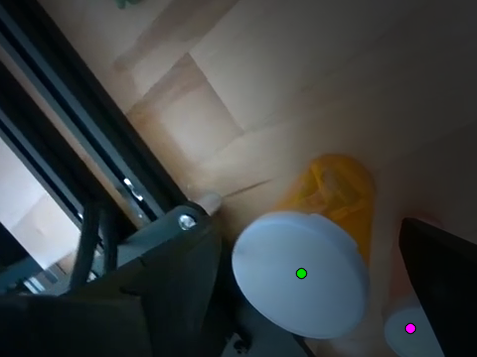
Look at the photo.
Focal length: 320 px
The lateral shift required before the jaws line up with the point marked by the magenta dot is 3.1 cm to the right.
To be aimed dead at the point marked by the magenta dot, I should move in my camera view down.
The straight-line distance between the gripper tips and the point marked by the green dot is 1.5 cm.
